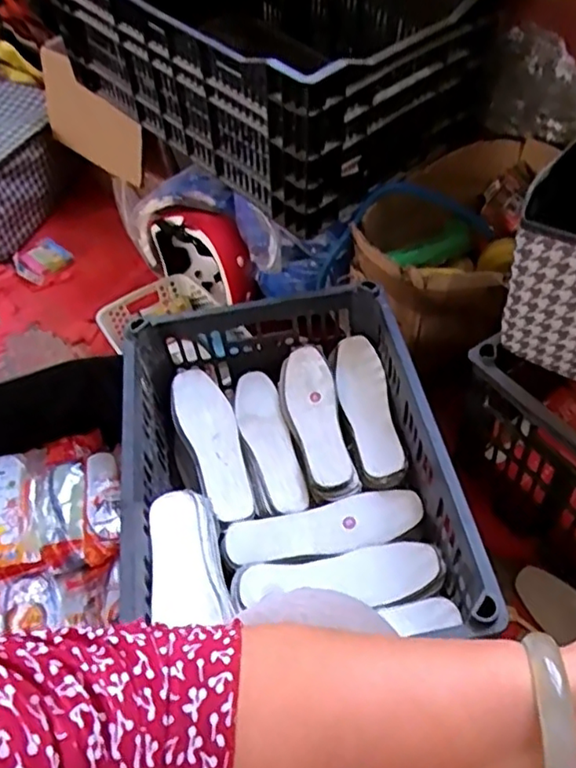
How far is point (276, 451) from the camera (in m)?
0.806
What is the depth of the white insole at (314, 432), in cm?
80.7
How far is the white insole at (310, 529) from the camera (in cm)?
73.2
